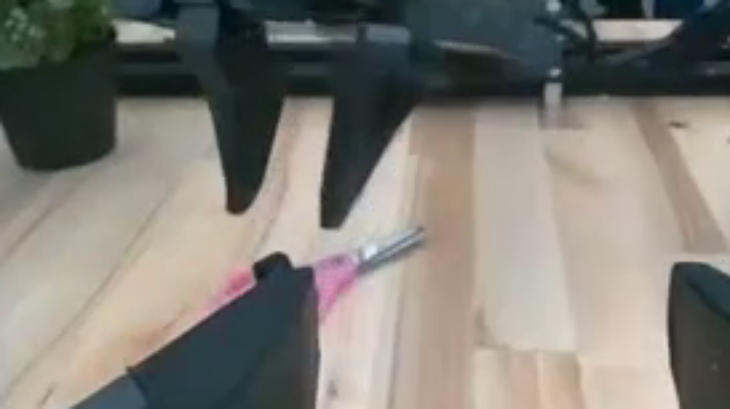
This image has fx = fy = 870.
[INFO] the surface at [137, 260]–the surface at [268, 84] distance (inches): 5.2
[INFO] measured distance the surface at [223, 370] to the surface at [712, 330] (inches): 2.0
[INFO] the surface at [533, 319] behind the surface at [223, 370] (depth) (inches): 12.6
[INFO] lens-to-surface at [268, 84] distance (inches): 15.3
[INFO] distance camera to the surface at [383, 17] (inches): 13.1
[INFO] the surface at [712, 330] distance from viewpoint (inches): 3.6
